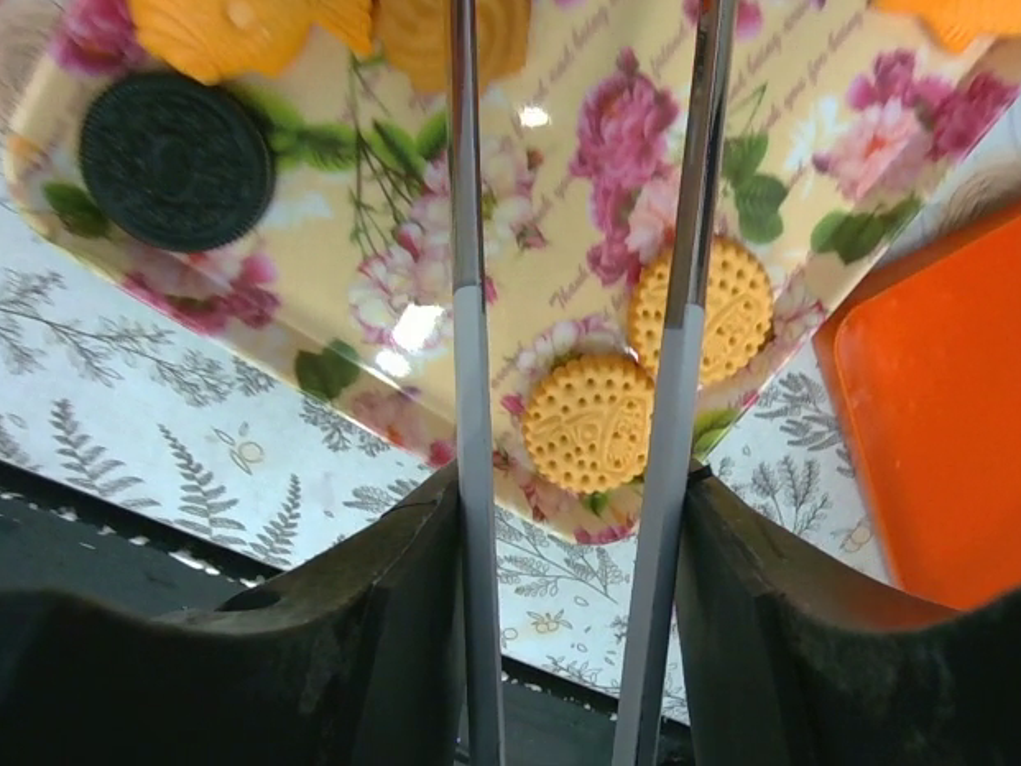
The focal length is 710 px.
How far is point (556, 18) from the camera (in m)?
0.195
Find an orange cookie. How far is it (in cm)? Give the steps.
Position in the image: (226, 28)
Opposite edges: (137, 32), (370, 32)
Size in pixels = 370 - 137 = 233 px
True size ≈ 5.4 cm
Distance = focal length * true size / size in pixels = 710 * 5.4 / 233 = 16.5 cm
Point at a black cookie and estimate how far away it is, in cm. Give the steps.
Position in the image: (178, 168)
Opposite edges: (149, 243), (202, 86)
Size in pixels = sqrt((202 - 149)^2 + (243 - 86)^2) = 166 px
True size ≈ 4.4 cm
Distance = focal length * true size / size in pixels = 710 * 4.4 / 166 = 18.8 cm
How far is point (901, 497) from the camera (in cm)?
28.3
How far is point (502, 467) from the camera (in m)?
0.243
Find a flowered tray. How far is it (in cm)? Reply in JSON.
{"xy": [860, 112], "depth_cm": 21.9}
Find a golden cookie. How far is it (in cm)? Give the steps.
Position in the image: (594, 398)
Opposite edges: (579, 492), (592, 354)
Size in pixels = sqrt((592 - 579)^2 + (492 - 354)^2) = 139 px
True size ≈ 4.8 cm
Distance = focal length * true size / size in pixels = 710 * 4.8 / 139 = 24.5 cm
